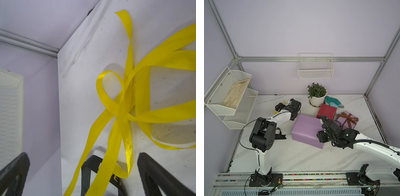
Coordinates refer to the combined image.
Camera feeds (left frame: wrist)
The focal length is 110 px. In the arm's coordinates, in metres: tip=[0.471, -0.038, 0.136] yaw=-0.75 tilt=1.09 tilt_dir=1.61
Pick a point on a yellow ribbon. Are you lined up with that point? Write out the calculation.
Yellow ribbon: pixel (125, 108)
Where the gripper would land if lowered straight down: (85, 158)
Error right in the image ≈ -0.022 m (as if seen from straight overhead; perspective puts the point's pixel right of the landing spot)
Error up in the image ≈ 0.048 m
Image right, in the arm's axes = (cos(yaw), sin(yaw)) = (cos(-0.75), sin(-0.75)) = (0.732, -0.682)
Image up, in the arm's axes = (-sin(yaw), cos(yaw)) = (0.682, 0.732)
Move = error right * image right + error up * image up = -0.022 * (0.732, -0.682) + 0.048 * (0.682, 0.732) = (0.017, 0.050) m
Goal = tip + move = (0.471, -0.038) + (0.017, 0.050) = (0.488, 0.012) m
Distance to move = sqrt(0.017^2 + 0.050^2) = 0.053 m
Lined up (within 0.02 m)? 0.053 >= 0.02, so no
